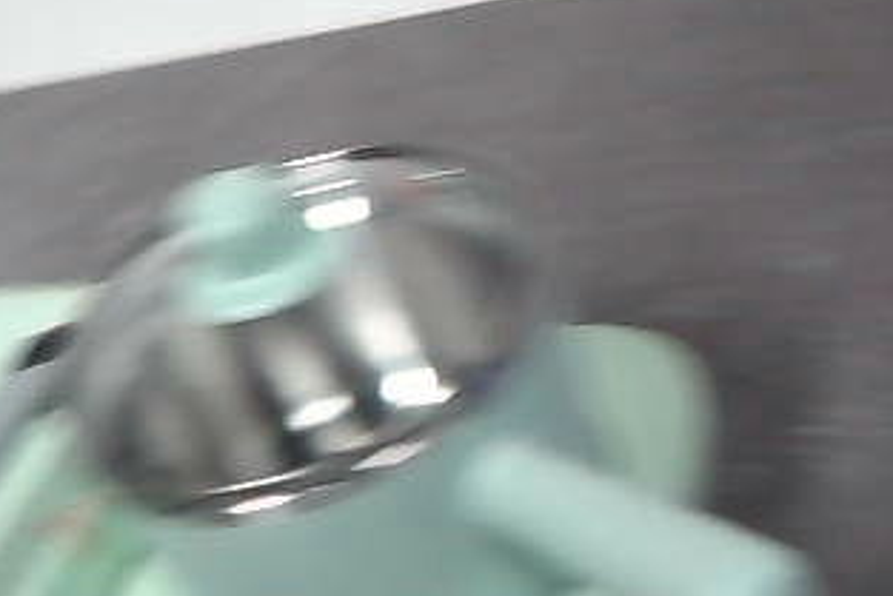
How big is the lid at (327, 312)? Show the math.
Physical span ≈ 14.9 cm
Edge pixels: (69, 399), (529, 246)
Apparent span = √((529 - 69)² + (399 - 246)²) = 485 px
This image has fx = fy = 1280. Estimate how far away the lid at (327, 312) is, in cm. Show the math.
Depth = focal length · physical span / apparent span = 1280 · 14.9 / 485 = 39.3 cm
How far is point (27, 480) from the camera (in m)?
0.442
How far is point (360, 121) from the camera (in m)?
0.750
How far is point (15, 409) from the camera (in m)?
0.436
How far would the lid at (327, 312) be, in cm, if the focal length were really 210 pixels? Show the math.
Depth = focal length · physical span / apparent span = 210 · 14.9 / 485 = 6.5 cm
